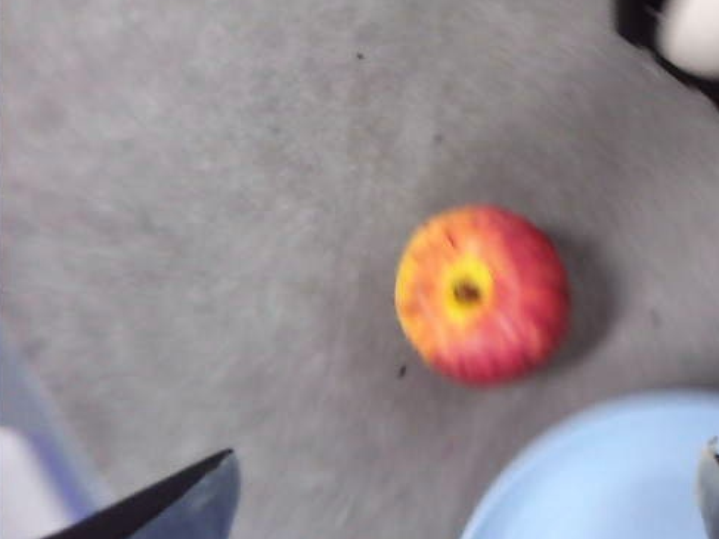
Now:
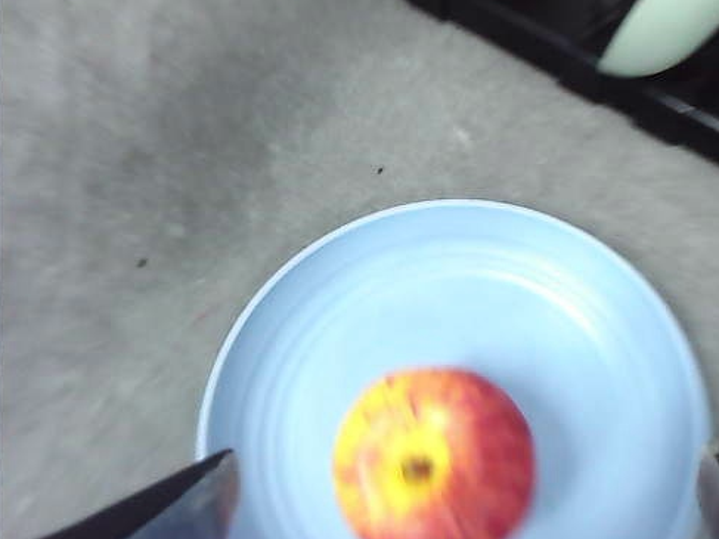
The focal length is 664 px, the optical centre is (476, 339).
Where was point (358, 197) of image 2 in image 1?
[639, 337]
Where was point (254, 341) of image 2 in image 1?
[513, 503]
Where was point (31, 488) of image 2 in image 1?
out of view
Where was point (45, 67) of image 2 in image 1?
[338, 119]
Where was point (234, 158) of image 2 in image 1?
hidden
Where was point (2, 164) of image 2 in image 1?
[290, 224]
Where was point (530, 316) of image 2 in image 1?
out of view
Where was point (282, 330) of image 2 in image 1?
[541, 491]
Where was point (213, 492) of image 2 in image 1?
on the gripper
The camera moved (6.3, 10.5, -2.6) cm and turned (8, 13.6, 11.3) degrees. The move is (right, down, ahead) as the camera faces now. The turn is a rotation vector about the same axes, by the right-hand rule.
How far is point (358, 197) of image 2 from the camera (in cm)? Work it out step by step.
In image 1: (639, 337)
Lens distortion: small
Without the rotation = (639, 337) rotated by (-8, -13.6, -11.3) degrees = (485, 413)
Shift in y = 413 - 197 = 216 px
Pixels from centre = 413 - 339 = 74 px
Depth = (focal length * move down - pixels from centre * move ahead) / shift = (664 * 10.5 - 74 * (-2.6)) / 216 = (6972 - (-192.4)) / 216 = 7164.4 / 216 = 33.2 cm
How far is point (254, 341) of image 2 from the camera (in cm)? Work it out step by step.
In image 1: (513, 503)
Lens distortion: small
Without the rotation = (513, 503) rotated by (-8, -13.6, -11.3) degrees = (396, 612)
Shift in y = 612 - 341 = 271 px
Pixels from centre = 612 - 339 = 273 px
Depth = (focal length * move down - pixels from centre * move ahead) / shift = (664 * 10.5 - 273 * (-2.6)) / 271 = (6972 - (-709.8)) / 271 = 7681.8 / 271 = 28.3 cm
